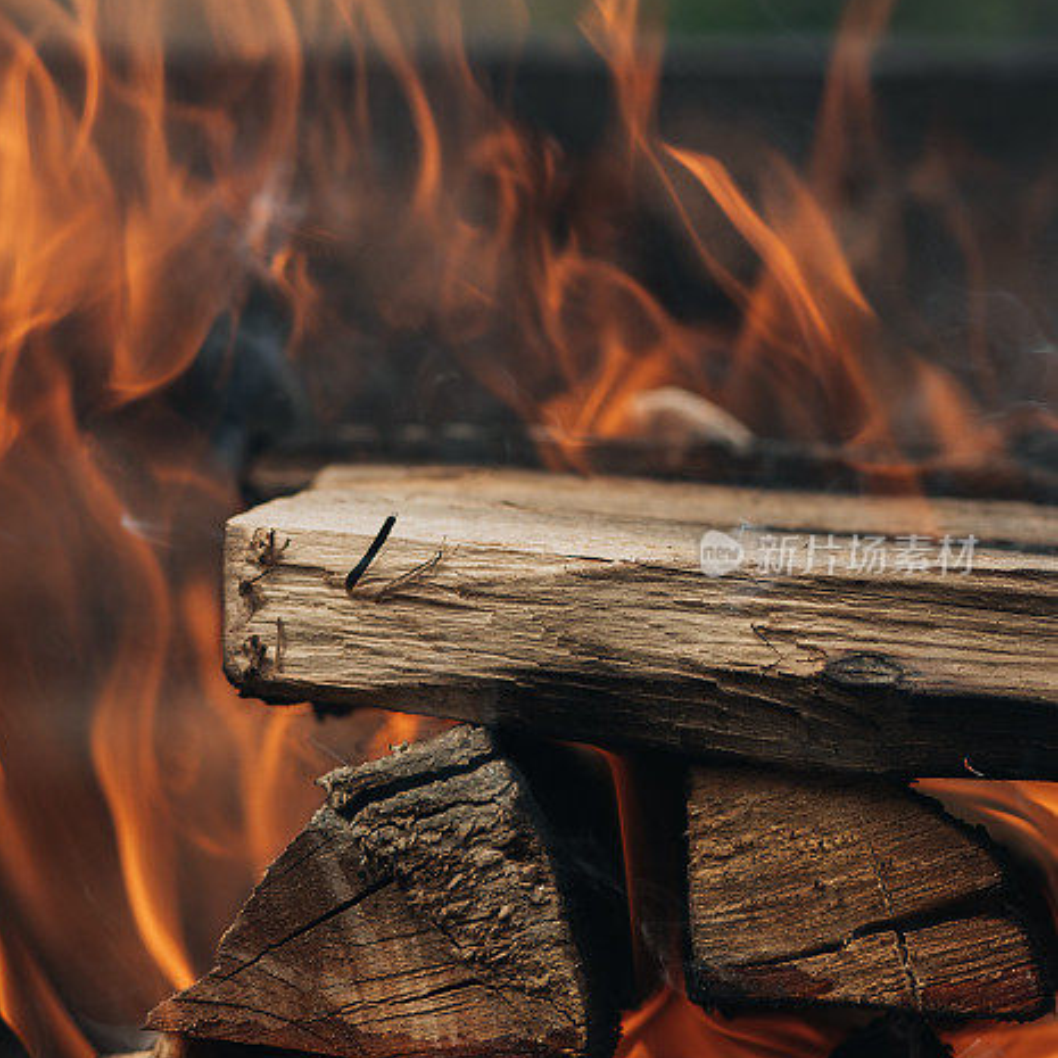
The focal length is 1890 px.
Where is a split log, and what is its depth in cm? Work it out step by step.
Pixel: (435, 920)
Edges: (153, 1011), (622, 865)
Apparent span = √((622 - 153)² + (1011 - 865)²) = 491 px
Real span ≈ 10.5 cm
Distance from the camera = focal length × real span / apparent span = 1890 × 10.5 / 491 = 40.4 cm
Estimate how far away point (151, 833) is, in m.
0.549
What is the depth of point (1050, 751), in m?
0.389
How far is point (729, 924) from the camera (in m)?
0.405
